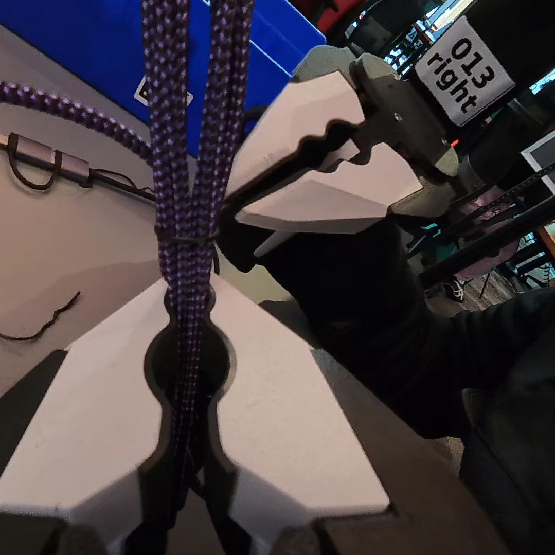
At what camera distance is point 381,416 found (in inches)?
3.23

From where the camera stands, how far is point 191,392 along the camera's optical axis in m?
0.118

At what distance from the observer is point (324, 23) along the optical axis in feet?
7.129

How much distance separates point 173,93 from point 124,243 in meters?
0.195

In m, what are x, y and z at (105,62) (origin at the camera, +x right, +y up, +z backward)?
(-0.134, 0.164, -0.312)

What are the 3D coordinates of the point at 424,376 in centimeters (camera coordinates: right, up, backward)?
(11.6, -8.5, -37.1)

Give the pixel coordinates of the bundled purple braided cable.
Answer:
[192,45]

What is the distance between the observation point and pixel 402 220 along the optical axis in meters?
0.179

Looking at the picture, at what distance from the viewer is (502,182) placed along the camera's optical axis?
2540 millimetres

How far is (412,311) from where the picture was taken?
34.4 centimetres

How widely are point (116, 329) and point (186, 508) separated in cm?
14.0

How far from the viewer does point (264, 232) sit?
0.174 meters

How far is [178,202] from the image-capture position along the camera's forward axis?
0.092 meters

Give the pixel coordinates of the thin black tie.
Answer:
(185, 238)
